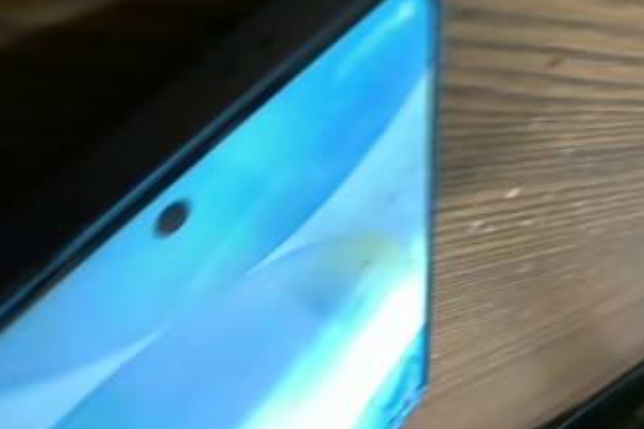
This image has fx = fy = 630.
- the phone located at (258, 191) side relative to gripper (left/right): left
